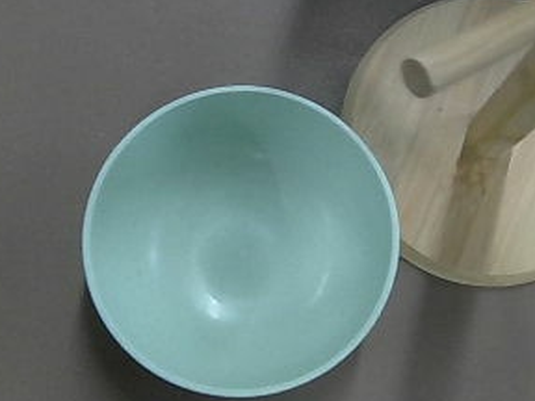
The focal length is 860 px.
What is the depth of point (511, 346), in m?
0.42
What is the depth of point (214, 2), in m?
0.44
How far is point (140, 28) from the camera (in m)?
0.44
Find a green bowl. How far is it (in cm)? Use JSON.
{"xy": [240, 234], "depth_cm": 41.3}
